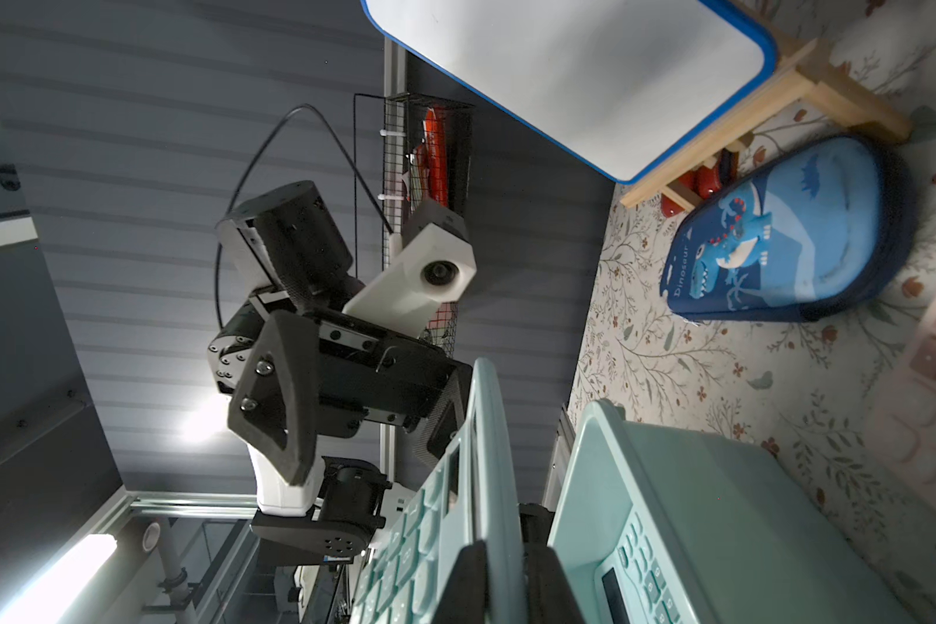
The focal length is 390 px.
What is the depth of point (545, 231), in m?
0.700
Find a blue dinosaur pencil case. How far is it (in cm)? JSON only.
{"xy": [795, 244], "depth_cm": 26.1}
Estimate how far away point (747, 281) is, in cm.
30.0
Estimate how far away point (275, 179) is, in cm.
63.0
